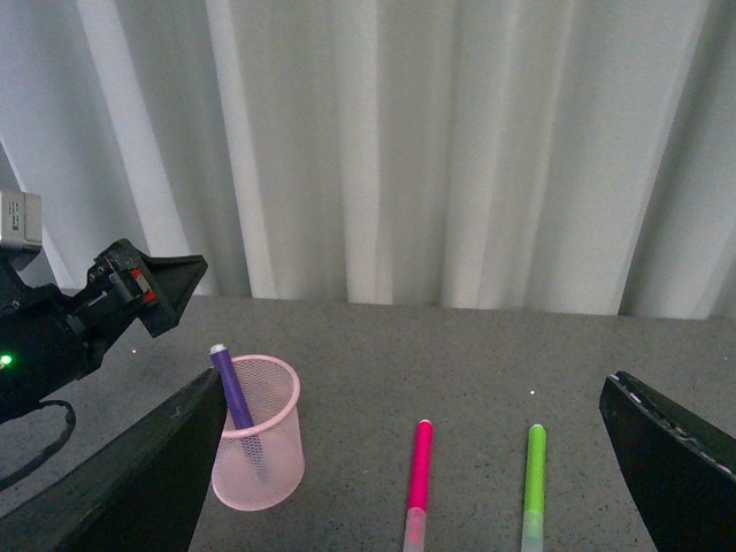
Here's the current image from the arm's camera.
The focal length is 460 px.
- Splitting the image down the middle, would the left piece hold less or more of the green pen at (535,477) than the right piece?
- Less
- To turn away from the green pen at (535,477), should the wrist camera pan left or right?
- Left
